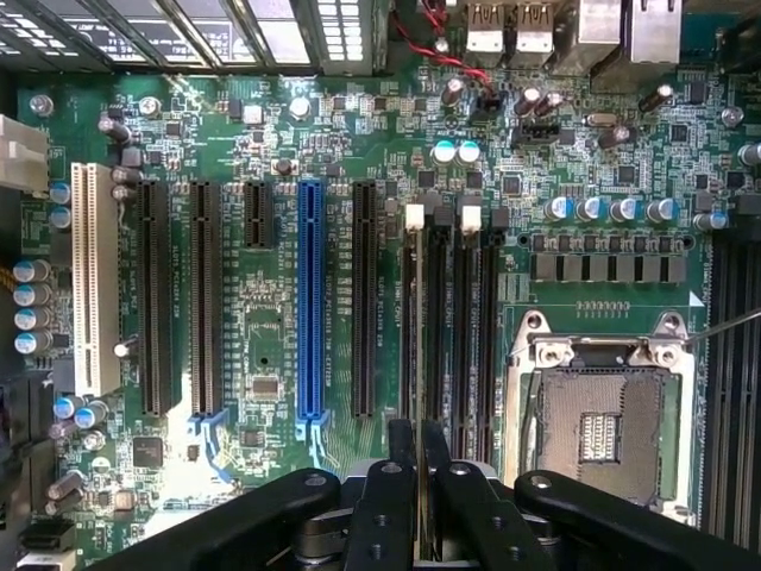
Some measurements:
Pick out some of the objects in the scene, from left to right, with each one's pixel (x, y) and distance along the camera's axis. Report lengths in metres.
1. red wire: [479, 75], 0.159 m
2. green computer motherboard: [591, 228], 0.185 m

